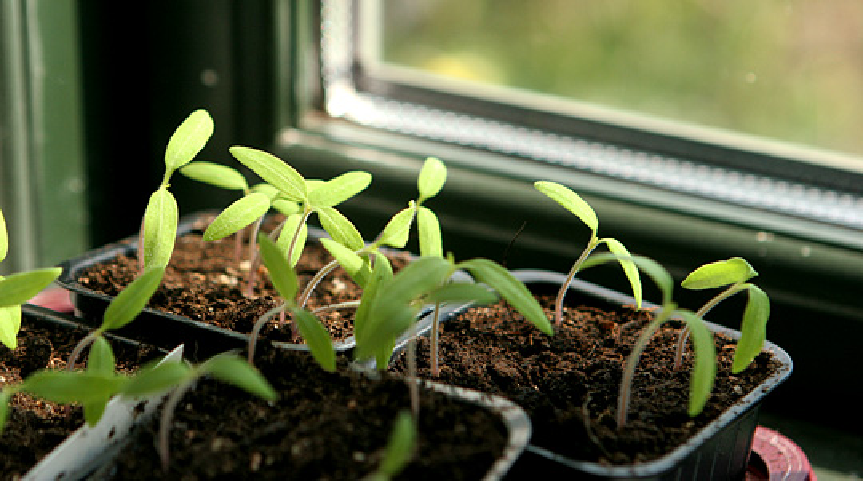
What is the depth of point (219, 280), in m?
0.441
